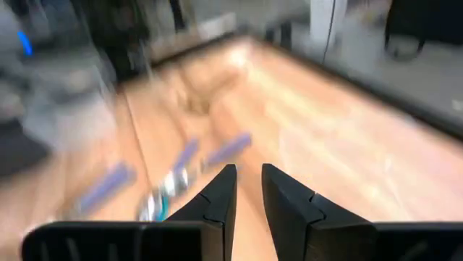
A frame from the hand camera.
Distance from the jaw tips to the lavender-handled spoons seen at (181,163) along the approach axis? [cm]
23.7 centimetres.
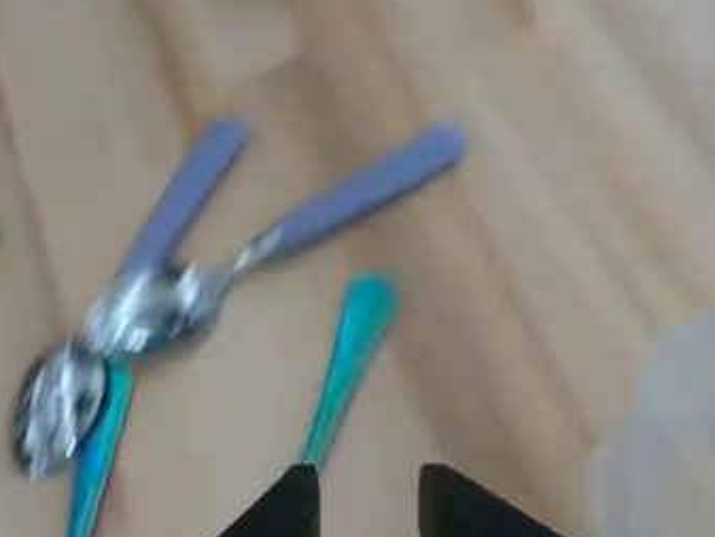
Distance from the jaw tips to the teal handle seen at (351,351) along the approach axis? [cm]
14.6 centimetres.
